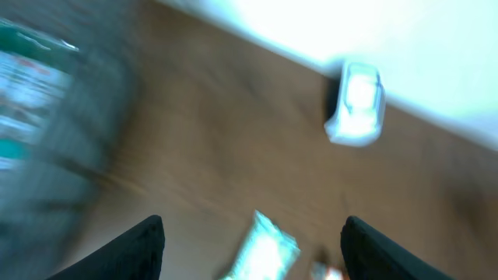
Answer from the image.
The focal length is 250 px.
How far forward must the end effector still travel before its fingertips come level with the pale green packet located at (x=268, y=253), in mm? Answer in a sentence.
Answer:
Projected onto the approach axis, the distance from the fingertips to the pale green packet located at (x=268, y=253) comes to 210 mm.
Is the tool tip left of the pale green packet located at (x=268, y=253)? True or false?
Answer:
True
